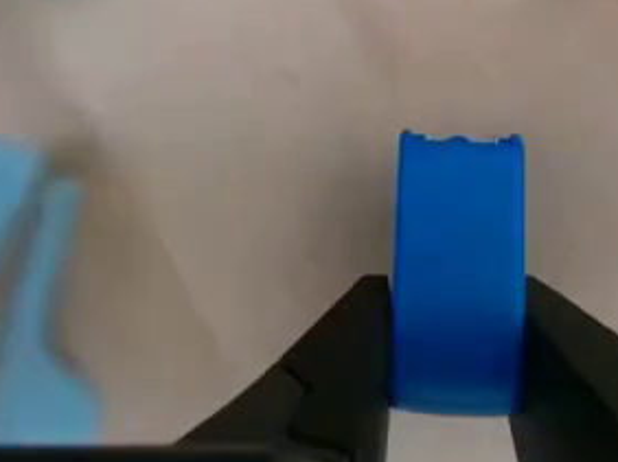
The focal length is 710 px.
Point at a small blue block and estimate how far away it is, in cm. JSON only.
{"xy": [461, 211], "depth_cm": 9.0}
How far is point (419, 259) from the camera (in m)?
0.090
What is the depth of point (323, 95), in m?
0.115
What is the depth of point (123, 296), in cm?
12.2
